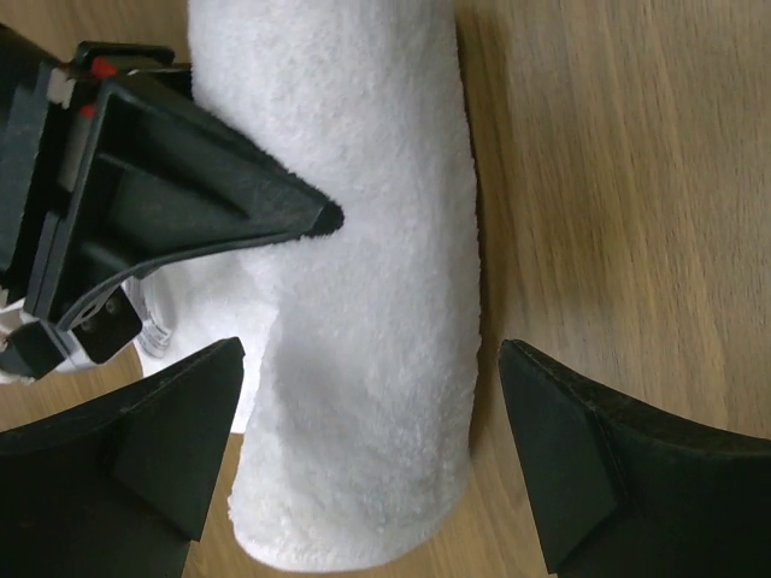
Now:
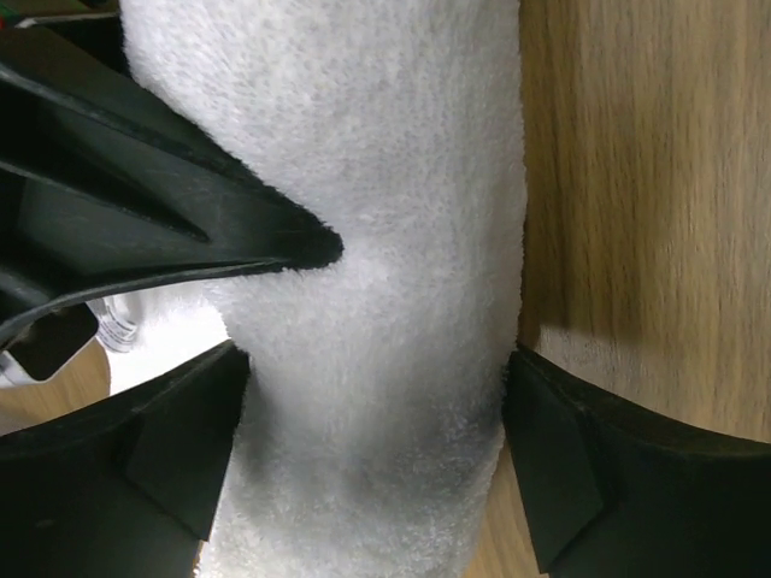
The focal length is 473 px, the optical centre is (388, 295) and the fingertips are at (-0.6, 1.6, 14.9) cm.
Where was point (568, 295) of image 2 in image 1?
[520, 264]
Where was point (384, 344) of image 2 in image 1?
[374, 278]
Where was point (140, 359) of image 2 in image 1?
[170, 358]
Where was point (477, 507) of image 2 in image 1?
[458, 435]
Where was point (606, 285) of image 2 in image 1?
[548, 253]
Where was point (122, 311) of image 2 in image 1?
[158, 318]
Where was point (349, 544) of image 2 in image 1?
[354, 445]
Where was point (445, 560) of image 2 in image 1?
[432, 474]
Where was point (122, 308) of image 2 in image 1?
[158, 316]
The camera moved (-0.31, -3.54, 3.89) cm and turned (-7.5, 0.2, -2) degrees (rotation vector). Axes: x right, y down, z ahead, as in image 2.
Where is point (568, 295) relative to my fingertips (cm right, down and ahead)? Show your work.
In image 1: (520, 264)
Lens distortion: small
With the camera's turn undone = (520, 264) rotated by (7.5, -0.2, 2) degrees = (523, 206)
Parallax in y = 206 − 295 = -89 px
Pixels from centre = 206 − 295 = -89 px
Depth = (focal length × move down − pixels from centre × move ahead) ÷ parallax = (473 × (-3.54) − (-89) × 3.89) ÷ (-89) = (-1674.42 − (-346.21)) ÷ (-89) = -1328.21 ÷ (-89) = 14.9 cm
Right of the camera = (x − centre x) × depth ÷ focal length = (568 − 388) × 14.9 ÷ 473 = 5.7 cm
Down from the camera = (y − centre y) × depth ÷ focal length = (295 − 295) × 14.9 ÷ 473 = 0.0 cm
From the fingertips = (right, down, depth) − fingertips = (5.7, 0.0, 14.9) − (-0.6, 1.6, 14.9) = (6.3, -1.6, 0.0) cm
Between the fingers? no
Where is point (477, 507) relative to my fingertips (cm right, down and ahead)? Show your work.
In image 1: (458, 435)
Lens distortion: small
With the camera's turn undone = (458, 435) rotated by (7.5, -0.2, 2) degrees = (451, 372)
Parallax in y = 372 − 507 = -135 px
Pixels from centre = 372 − 295 = 77 px
Depth = (focal length × move down − pixels from centre × move ahead) ÷ parallax = (473 × (-3.54) − 77 × 3.89) ÷ (-135) = (-1674.42 − 299.53) ÷ (-135) = -1973.95 ÷ (-135) = 14.6 cm
Right of the camera = (x − centre x) × depth ÷ focal length = (477 − 388) × 14.6 ÷ 473 = 2.7 cm
Down from the camera = (y − centre y) × depth ÷ focal length = (507 − 295) × 14.6 ÷ 473 = 6.5 cm
From the fingertips = (right, down, depth) − fingertips = (2.7, 6.5, 14.6) − (-0.6, 1.6, 14.9) = (3.3, 4.9, -0.3) cm
Between the fingers? no
